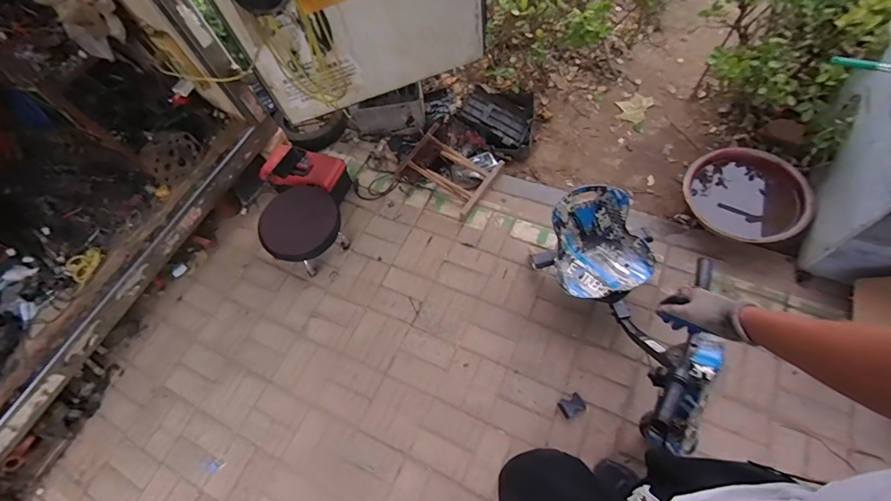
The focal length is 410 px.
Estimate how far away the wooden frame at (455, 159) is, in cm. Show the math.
Opposite edges: (415, 144), (486, 193)
Physical size ≈ 37.6 cm
Size in pixels = √((486 − 415)² + (193 − 144)²) = 86 px
Depth = focal length × physical size ÷ size in pixels = 410 × 37.6 ÷ 86 = 179.3 cm
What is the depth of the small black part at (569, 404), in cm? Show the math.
Opposite edges: (561, 412), (582, 398)
Physical size ≈ 8.3 cm
Size in pixels = √((582 − 561)² + (412 − 398)²) = 25 px
Depth = focal length × physical size ÷ size in pixels = 410 × 8.3 ÷ 25 = 136.1 cm
